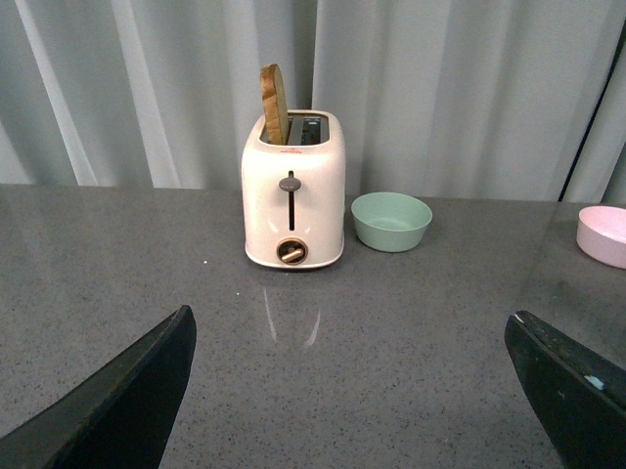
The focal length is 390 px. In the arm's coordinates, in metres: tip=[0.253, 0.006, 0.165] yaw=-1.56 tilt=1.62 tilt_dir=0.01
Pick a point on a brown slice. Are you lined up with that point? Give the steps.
Brown slice: pixel (272, 90)
Spot straight below the gripper: below the image
Gap right in the image: about -0.056 m
Gap up in the image: about 0.426 m
Image right, in the arm's axes = (cos(yaw), sin(yaw)) = (cos(-1.56), sin(-1.56)) = (0.011, -1.000)
Image up, in the arm's axes = (-sin(yaw), cos(yaw)) = (1.000, 0.011)
Move = gap right * image right + gap up * image up = -0.056 * (0.011, -1.000) + 0.426 * (1.000, 0.011) = (0.425, 0.061) m
New position = tip + move = (0.253, 0.006) + (0.425, 0.061) = (0.678, 0.067) m
Length of the move = sqrt(0.425^2 + 0.061^2) = 0.429 m
Lined up (within 0.02 m)? 0.429 >= 0.02, so no
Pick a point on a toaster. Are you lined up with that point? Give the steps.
Toaster: pixel (291, 181)
Spot straight below the gripper: below the image
Gap right in the image: about -0.028 m
Gap up in the image: about 0.333 m
Image right, in the arm's axes = (cos(yaw), sin(yaw)) = (cos(-1.56), sin(-1.56)) = (0.011, -1.000)
Image up, in the arm's axes = (-sin(yaw), cos(yaw)) = (1.000, 0.011)
Move = gap right * image right + gap up * image up = -0.028 * (0.011, -1.000) + 0.333 * (1.000, 0.011) = (0.333, 0.032) m
New position = tip + move = (0.253, 0.006) + (0.333, 0.032) = (0.586, 0.038) m
Length of the move = sqrt(0.333^2 + 0.032^2) = 0.335 m
Lined up (within 0.02 m)? 0.335 >= 0.02, so no
